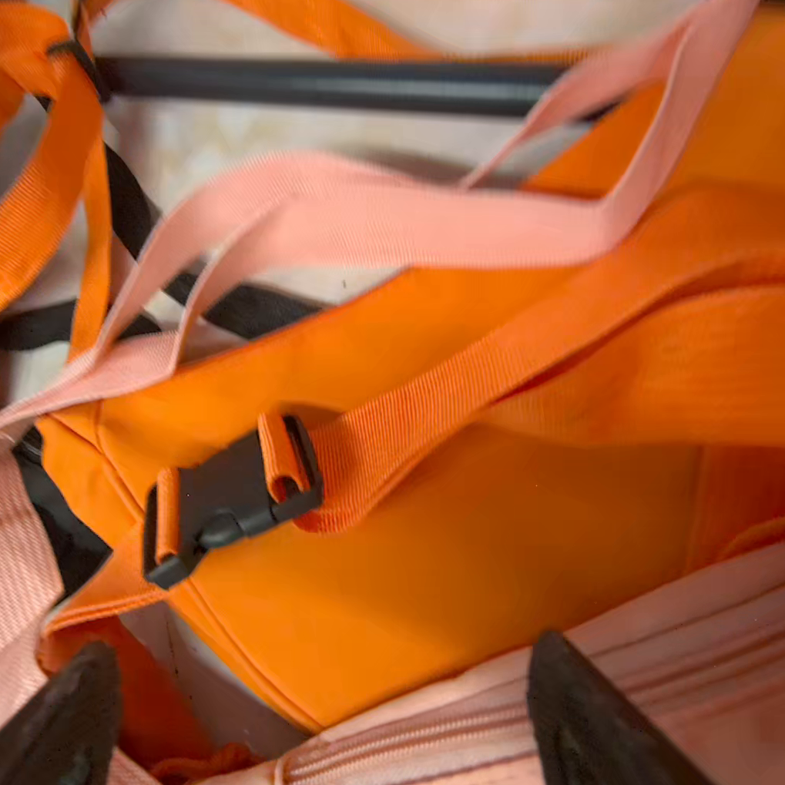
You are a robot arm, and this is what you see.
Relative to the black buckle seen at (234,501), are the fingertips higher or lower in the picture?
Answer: lower
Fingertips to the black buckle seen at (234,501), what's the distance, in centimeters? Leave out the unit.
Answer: 8.1
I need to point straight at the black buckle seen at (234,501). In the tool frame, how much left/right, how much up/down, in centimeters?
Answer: 3.0 to the left, 2.3 down
